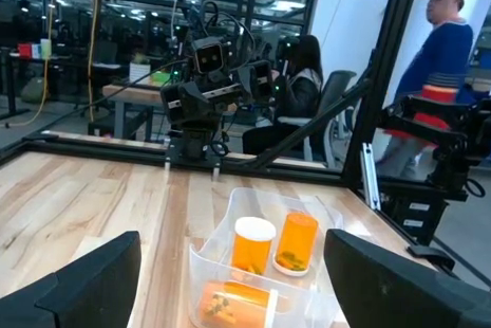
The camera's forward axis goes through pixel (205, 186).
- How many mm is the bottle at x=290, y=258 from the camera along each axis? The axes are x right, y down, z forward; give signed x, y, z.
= (107, 90, 428)
